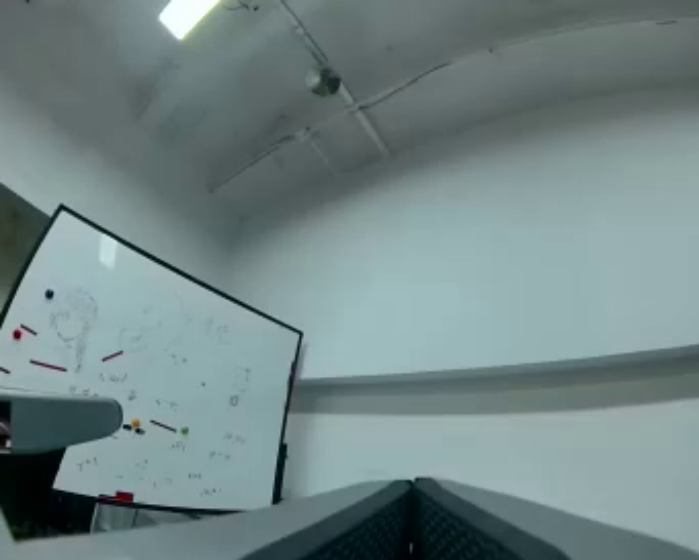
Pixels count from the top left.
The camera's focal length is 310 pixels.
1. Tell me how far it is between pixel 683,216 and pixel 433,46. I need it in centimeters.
159.7 centimeters.
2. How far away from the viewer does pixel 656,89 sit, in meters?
1.112 meters.
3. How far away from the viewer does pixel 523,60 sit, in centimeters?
134.4 centimeters.
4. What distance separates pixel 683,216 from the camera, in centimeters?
77.5 centimeters.
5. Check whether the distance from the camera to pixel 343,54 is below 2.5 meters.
Yes.
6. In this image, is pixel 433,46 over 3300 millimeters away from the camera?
No.
